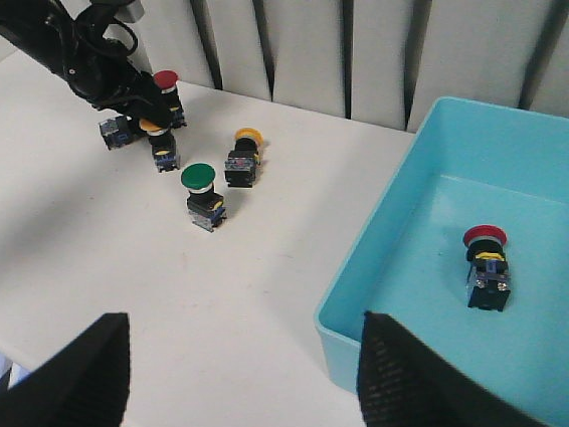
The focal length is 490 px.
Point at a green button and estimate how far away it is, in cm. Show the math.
Location: (199, 175)
Endpoints: (181, 176), (214, 176)
Apparent size = 214 - 181 = 33 px
True size ≈ 3.7 cm
Depth = focal length · true size / apparent size = 490 · 3.7 / 33 = 54.9 cm
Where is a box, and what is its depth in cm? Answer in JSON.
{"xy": [483, 163], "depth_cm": 54.9}
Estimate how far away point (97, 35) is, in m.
0.484
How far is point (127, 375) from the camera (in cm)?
11.2
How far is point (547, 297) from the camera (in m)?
0.465
